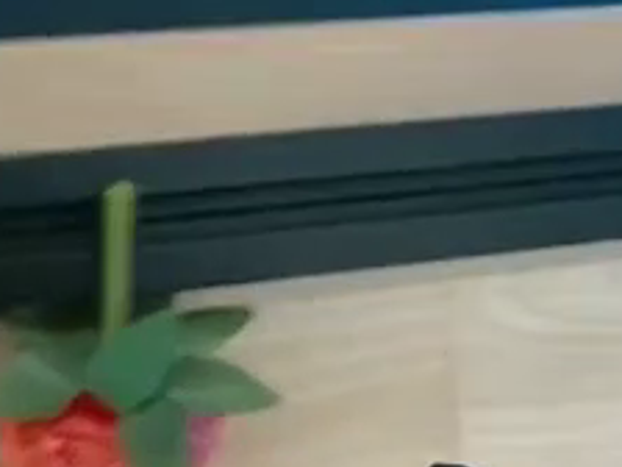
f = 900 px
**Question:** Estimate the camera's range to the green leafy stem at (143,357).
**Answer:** 11.6 cm

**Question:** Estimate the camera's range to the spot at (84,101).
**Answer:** 13.9 cm

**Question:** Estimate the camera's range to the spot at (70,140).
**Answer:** 13.7 cm

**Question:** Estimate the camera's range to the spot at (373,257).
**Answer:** 14.6 cm

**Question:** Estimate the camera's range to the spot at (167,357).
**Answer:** 11.7 cm

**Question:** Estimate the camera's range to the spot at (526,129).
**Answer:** 15.0 cm

